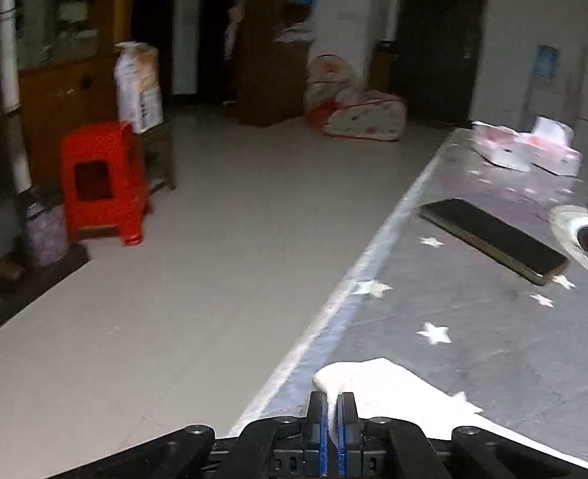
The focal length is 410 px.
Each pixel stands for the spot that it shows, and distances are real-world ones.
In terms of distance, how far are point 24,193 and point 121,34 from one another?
104.5 centimetres

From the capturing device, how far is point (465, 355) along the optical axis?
0.797ft

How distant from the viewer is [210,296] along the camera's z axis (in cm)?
143.5

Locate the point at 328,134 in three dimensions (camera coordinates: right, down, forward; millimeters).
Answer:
(291, -928, 3510)

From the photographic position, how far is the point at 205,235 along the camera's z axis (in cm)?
183.8

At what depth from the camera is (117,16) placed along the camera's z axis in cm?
178.5

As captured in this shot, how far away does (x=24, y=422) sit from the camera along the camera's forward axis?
2.903 ft

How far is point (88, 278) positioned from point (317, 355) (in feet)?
5.044

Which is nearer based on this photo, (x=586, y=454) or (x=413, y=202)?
(x=586, y=454)

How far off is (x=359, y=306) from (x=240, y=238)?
156.8cm

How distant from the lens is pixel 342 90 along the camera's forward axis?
3.855 metres

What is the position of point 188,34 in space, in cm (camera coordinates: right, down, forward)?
(-129.6, -250.7, 436.2)

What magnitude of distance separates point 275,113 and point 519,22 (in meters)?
3.020

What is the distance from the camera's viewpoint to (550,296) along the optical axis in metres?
0.310

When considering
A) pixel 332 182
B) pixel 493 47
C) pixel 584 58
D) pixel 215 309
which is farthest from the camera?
pixel 493 47

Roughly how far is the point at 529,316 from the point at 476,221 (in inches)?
6.08

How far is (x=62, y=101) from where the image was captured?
159.5 centimetres

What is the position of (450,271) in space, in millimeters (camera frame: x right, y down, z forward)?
(136, 26, 337)

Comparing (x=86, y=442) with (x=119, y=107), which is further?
(x=119, y=107)

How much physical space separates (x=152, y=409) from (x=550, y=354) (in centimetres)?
100.8

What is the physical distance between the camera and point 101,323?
127.8 cm

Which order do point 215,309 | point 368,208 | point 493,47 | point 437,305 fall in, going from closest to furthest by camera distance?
point 437,305
point 215,309
point 368,208
point 493,47

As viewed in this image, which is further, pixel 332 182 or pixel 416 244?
pixel 332 182
